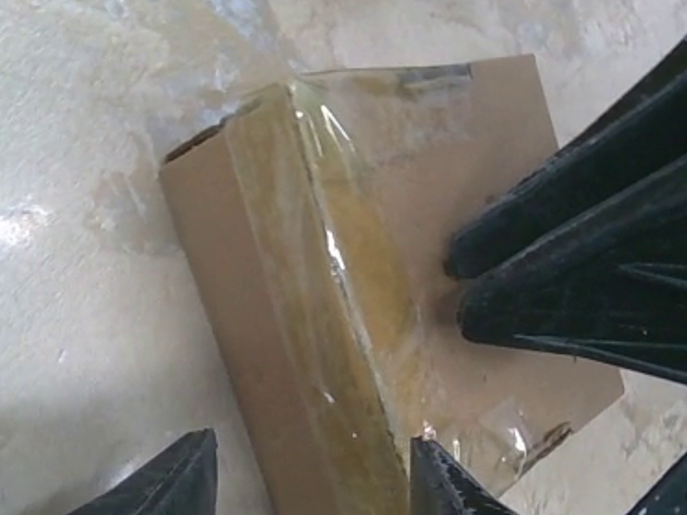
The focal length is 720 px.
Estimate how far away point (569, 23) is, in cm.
35.1
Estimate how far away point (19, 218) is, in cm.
17.3
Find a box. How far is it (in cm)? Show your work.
Position in the image: (322, 203)
Opposite edges: (331, 73), (460, 458)
Size in pixels = √((460 − 331)² + (458 − 73)²) = 406 px
Real size ≈ 9.6 cm
Depth = focal length × real size / size in pixels = 720 × 9.6 / 406 = 17.0 cm
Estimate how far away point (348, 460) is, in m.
0.174
